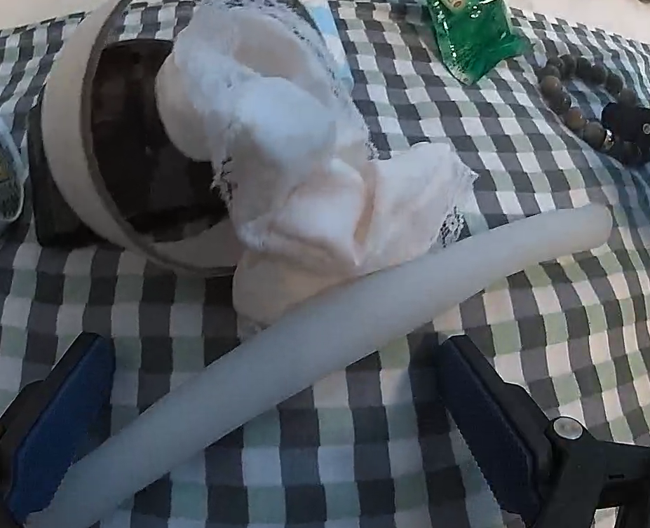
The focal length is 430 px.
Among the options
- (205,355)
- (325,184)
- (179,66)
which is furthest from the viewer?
(205,355)

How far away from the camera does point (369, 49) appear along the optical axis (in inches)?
7.29

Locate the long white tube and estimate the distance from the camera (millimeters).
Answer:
[310,357], 94 millimeters

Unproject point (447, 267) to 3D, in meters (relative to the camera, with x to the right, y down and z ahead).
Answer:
(0.031, 0.001, 0.105)

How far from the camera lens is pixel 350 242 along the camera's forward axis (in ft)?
0.307

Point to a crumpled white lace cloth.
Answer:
[290,153]

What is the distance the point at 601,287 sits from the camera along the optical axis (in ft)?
0.440

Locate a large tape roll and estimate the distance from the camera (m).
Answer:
(87, 131), 0.072 m

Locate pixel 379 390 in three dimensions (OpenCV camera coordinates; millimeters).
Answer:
(15, 33, 110)

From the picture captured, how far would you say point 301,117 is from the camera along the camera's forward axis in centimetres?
8.0

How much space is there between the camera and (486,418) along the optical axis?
0.086m

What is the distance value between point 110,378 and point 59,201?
52 mm

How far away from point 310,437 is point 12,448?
0.068 meters

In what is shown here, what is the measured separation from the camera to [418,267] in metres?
0.103

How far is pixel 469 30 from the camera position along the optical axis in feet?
0.601

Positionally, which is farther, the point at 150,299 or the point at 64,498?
the point at 150,299

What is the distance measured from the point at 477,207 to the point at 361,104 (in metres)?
0.063

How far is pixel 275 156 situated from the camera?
77 mm

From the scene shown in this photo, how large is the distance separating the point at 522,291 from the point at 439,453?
0.058m

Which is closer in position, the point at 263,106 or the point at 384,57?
the point at 263,106
